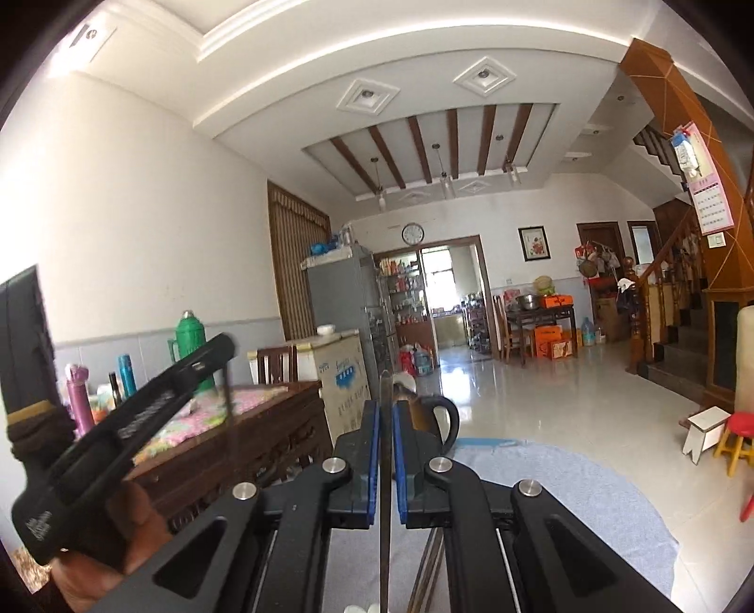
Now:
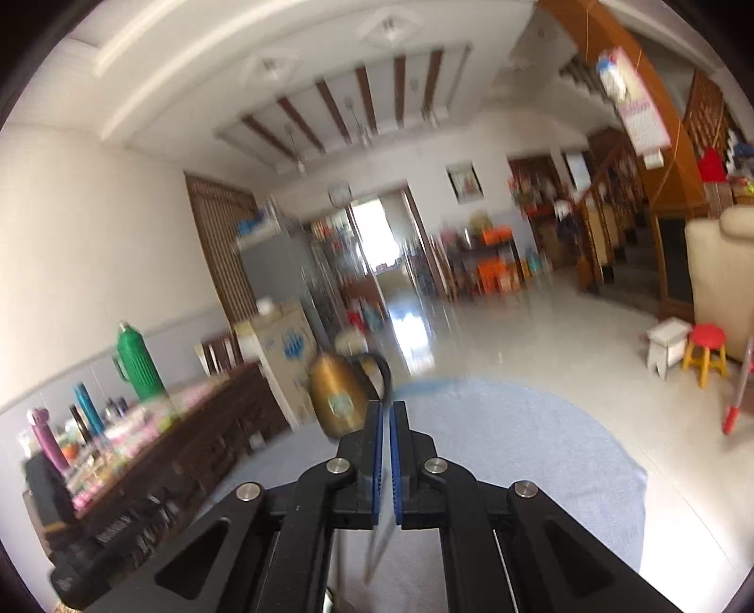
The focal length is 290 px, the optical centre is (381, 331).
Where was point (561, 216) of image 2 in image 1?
[623, 288]
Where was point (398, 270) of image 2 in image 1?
[456, 319]
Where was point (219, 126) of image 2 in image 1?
[308, 141]
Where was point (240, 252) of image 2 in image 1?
[308, 269]
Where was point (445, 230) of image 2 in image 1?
[508, 287]
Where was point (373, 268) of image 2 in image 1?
[432, 312]
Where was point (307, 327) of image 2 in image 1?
[360, 358]
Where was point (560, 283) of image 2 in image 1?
[610, 357]
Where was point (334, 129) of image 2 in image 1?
[418, 167]
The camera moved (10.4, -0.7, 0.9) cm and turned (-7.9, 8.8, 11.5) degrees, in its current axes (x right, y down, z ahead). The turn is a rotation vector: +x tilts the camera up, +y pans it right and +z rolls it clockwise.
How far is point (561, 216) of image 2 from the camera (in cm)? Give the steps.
Same point in image 1: (623, 288)
Lens distortion: too large to triangulate
Depth ~ 230.8 cm
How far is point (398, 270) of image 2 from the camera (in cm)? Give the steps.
Same point in image 1: (456, 319)
Lens distortion: small
With the camera's turn undone = (456, 319) rotated by (7.9, -8.8, -11.5) degrees = (403, 269)
Shift in x = 403 - 398 = 5 px, too small to triangulate
Depth ~ 491.1 cm
